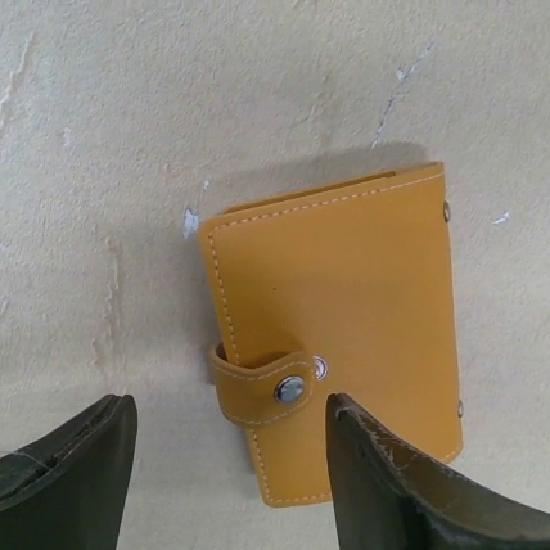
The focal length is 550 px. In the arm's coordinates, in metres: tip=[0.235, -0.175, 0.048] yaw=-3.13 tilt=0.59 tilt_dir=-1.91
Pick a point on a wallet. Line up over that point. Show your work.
Wallet: at (327, 257)
Spot straight below the gripper: (216, 379)
Offset right in the picture: about 0.032 m
Offset up in the picture: about 0.037 m
Picture right, in the arm's axes = (cos(yaw), sin(yaw)) = (cos(-3.13), sin(-3.13)) = (-1.000, -0.012)
Picture up, in the arm's axes = (-sin(yaw), cos(yaw)) = (0.012, -1.000)
Move = offset right * picture right + offset up * picture up = 0.032 * (-1.000, -0.012) + 0.037 * (0.012, -1.000) = (-0.032, -0.037) m
Target = tip + move = (0.235, -0.175) + (-0.032, -0.037) = (0.203, -0.212) m
Length of the move = sqrt((-0.032)^2 + (-0.037)^2) = 0.049 m
Lined up to begin with (within 0.02 m)? 0.049 >= 0.02, so no
